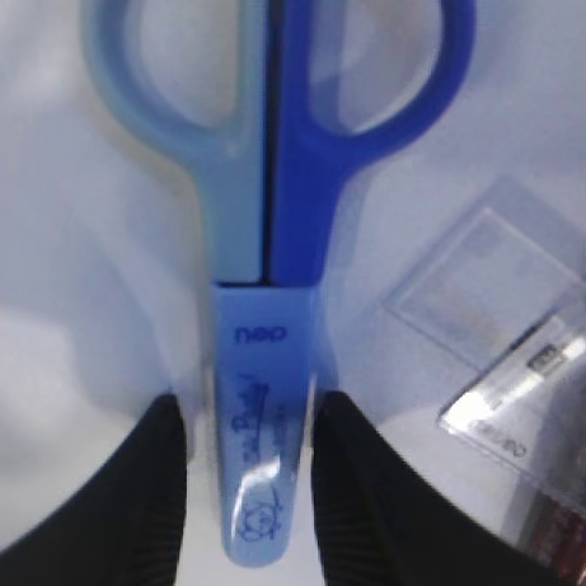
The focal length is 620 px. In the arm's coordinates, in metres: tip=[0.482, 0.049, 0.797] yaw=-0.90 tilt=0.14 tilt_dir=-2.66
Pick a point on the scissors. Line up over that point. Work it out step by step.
Scissors: pixel (270, 229)
Going straight down, the gripper lands at: (245, 413)
Gap right in the image ≈ 0.004 m
Gap up in the image ≈ 0.042 m
Image right, in the arm's axes = (cos(yaw), sin(yaw)) = (cos(-0.90), sin(-0.90)) = (0.622, -0.783)
Image up, in the arm's axes = (-sin(yaw), cos(yaw)) = (0.783, 0.622)
Move = gap right · image right + gap up · image up = 0.004 · (0.622, -0.783) + 0.042 · (0.783, 0.622) = (0.035, 0.023) m
Target = tip + move = (0.482, 0.049) + (0.035, 0.023) = (0.517, 0.072) m
Distance to move = √(0.035² + 0.023²) = 0.042 m
Lined up before moving (within 0.02 m)? 0.042 ≥ 0.02, so no
